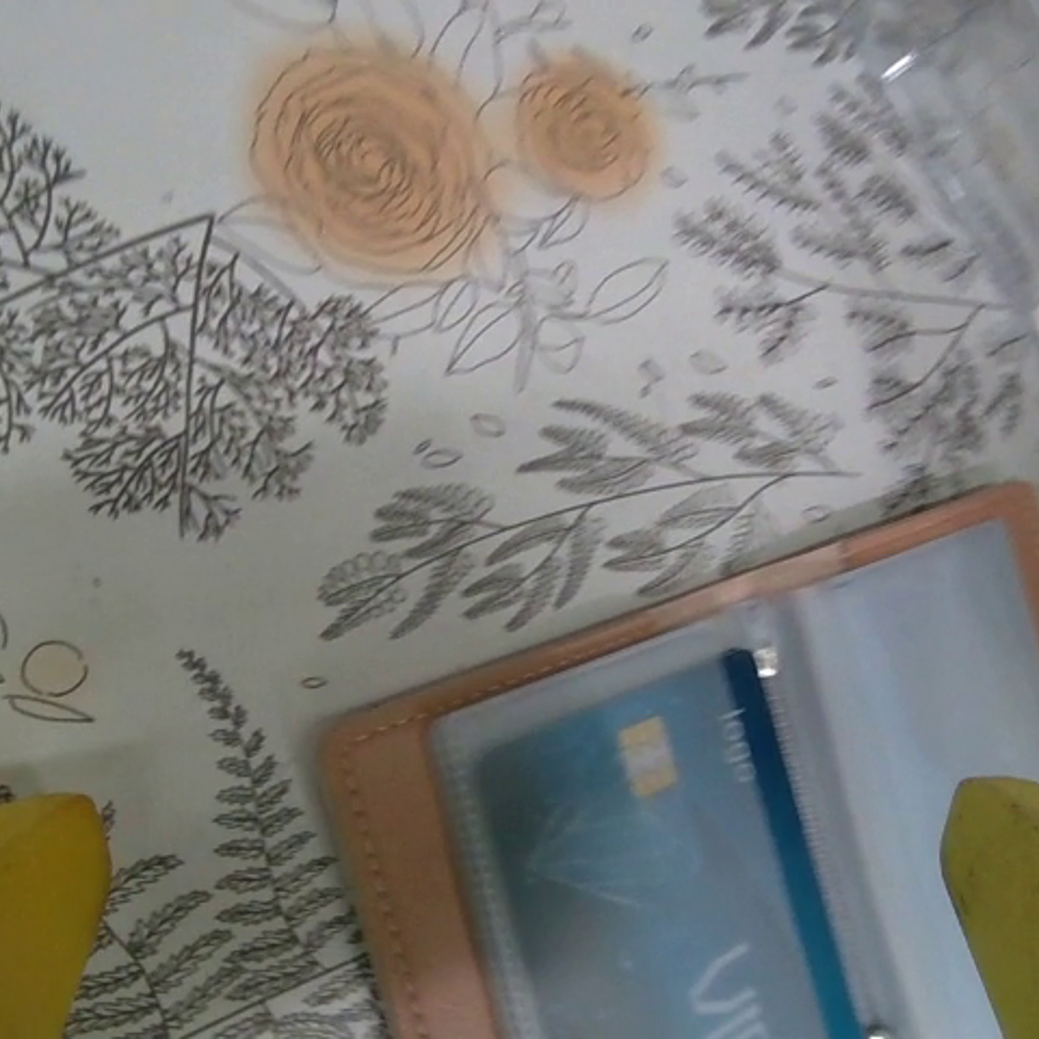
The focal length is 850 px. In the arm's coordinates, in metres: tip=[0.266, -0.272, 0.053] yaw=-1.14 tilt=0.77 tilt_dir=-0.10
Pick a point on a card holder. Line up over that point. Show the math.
Card holder: at (916, 643)
Where the gripper would land: (435, 801)
Gap right in the picture ≈ 0.095 m
Gap up in the picture ≈ 0.022 m
Picture right, in the arm's axes = (cos(yaw), sin(yaw)) = (cos(-1.14), sin(-1.14)) = (0.418, -0.909)
Picture up, in the arm's axes = (-sin(yaw), cos(yaw)) = (0.909, 0.418)
Move = gap right × picture right + gap up × picture up = 0.095 × (0.418, -0.909) + 0.022 × (0.909, 0.418) = (0.060, -0.077) m
Target = tip + move = (0.266, -0.272) + (0.060, -0.077) = (0.326, -0.349) m
Distance to move = √(0.060² + (-0.077)²) = 0.098 m
Lined up before moving (within 0.02 m)? 0.098 ≥ 0.02, so no
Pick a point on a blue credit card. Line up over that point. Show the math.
Blue credit card: at (652, 864)
Where the gripper would land: (435, 801)
Gap right in the picture ≈ 0.035 m
Gap up in the picture ≈ -0.012 m
Picture right, in the arm's axes = (cos(yaw), sin(yaw)) = (cos(-1.14), sin(-1.14)) = (0.418, -0.909)
Picture up, in the arm's axes = (-sin(yaw), cos(yaw)) = (0.909, 0.418)
Move = gap right × picture right + gap up × picture up = 0.035 × (0.418, -0.909) + (-0.012) × (0.909, 0.418) = (0.004, -0.037) m
Target = tip + move = (0.266, -0.272) + (0.004, -0.037) = (0.270, -0.309) m
Distance to move = √(0.004² + (-0.037)²) = 0.037 m
Lined up before moving (within 0.02 m)? 0.037 ≥ 0.02, so no
